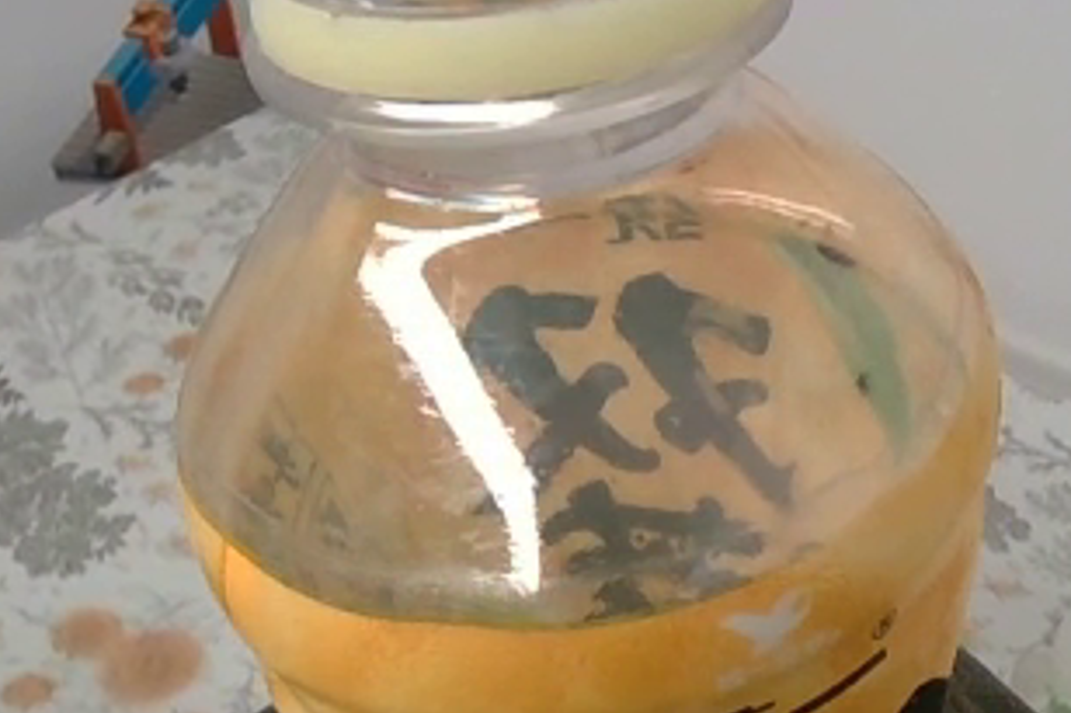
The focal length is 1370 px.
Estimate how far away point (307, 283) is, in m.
0.08
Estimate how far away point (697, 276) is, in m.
0.08
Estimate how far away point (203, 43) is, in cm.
104.9
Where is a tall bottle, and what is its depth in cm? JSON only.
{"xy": [589, 436], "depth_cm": 7.6}
